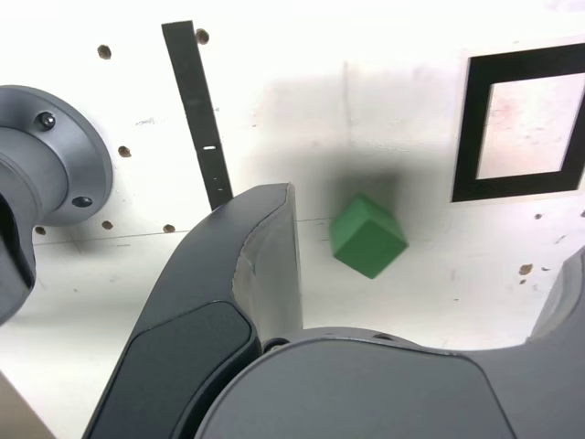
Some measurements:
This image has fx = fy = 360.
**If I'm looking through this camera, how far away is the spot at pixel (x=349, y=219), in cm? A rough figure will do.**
27 cm

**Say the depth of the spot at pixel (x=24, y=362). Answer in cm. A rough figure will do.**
39 cm

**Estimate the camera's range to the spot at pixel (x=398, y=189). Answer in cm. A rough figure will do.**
28 cm

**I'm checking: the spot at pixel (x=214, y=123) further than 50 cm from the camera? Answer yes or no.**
no

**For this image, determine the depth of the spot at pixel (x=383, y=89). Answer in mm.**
237 mm

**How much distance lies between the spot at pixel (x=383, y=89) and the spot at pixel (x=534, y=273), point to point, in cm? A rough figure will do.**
22 cm

